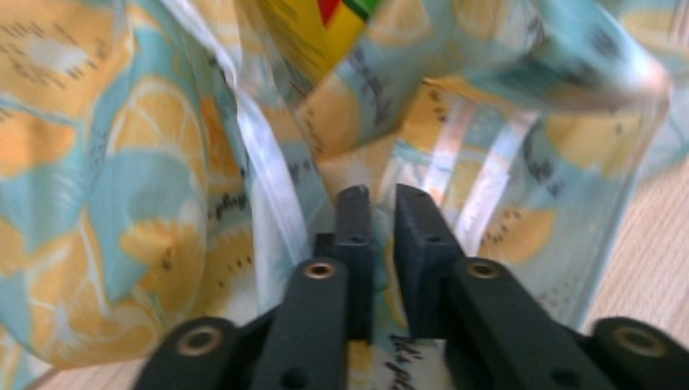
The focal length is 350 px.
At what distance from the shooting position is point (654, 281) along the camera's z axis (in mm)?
109

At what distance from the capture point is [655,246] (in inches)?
4.41
